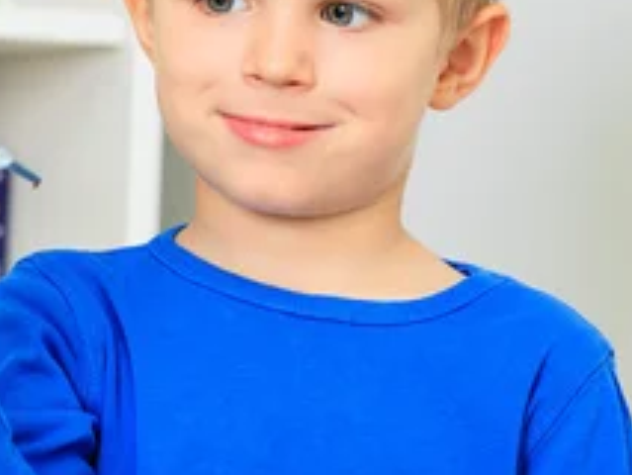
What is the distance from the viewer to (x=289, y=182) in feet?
3.14

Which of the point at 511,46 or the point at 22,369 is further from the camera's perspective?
the point at 511,46

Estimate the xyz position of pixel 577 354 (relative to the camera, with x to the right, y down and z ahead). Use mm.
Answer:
(110, 50, 974)

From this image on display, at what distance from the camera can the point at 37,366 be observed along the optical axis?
931mm

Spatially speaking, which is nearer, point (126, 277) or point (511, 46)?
point (126, 277)

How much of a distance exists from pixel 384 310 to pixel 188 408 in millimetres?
93

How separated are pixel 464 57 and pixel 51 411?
0.26m

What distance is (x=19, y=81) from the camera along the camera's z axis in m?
1.70

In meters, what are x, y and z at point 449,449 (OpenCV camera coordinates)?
(0.05, 0.09, 0.94)

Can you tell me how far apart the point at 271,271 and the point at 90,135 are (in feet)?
2.09

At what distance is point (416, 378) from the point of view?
37.4 inches

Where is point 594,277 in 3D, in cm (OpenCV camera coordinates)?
(17, 2, 140)

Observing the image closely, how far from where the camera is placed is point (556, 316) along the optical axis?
99 centimetres

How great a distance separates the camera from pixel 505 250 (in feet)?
4.86

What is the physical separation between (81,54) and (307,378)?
0.71 m

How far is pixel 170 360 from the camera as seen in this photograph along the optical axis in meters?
0.95

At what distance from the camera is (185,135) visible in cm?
97

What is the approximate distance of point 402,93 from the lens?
968 millimetres

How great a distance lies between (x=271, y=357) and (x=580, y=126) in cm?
51

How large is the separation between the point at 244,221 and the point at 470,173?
546mm
